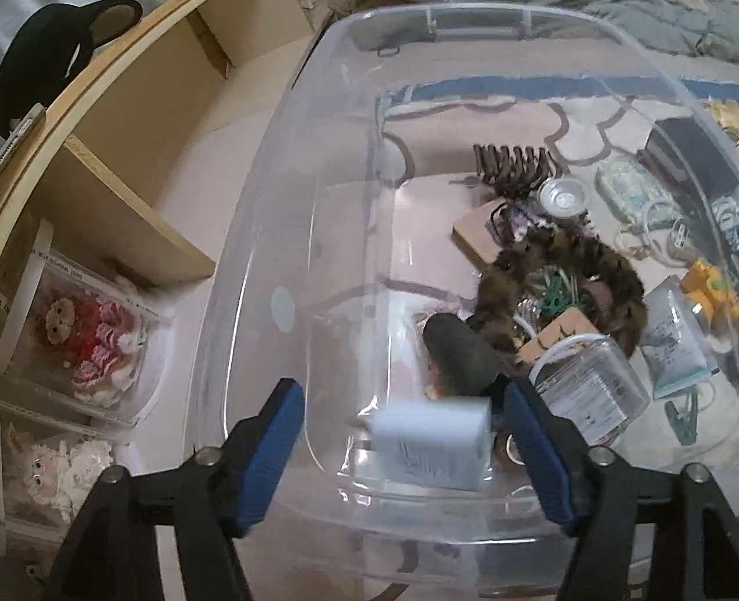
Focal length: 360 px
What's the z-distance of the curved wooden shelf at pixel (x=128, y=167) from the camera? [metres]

It's roughly 0.512 metres from the lens.

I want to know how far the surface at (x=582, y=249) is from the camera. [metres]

The depth is 0.263 metres.

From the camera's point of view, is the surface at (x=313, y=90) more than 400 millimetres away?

no

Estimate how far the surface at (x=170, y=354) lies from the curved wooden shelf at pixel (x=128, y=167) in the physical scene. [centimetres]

Close to 38.6 centimetres.

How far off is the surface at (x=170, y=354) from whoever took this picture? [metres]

0.383 metres, roughly.

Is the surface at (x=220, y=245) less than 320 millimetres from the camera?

no

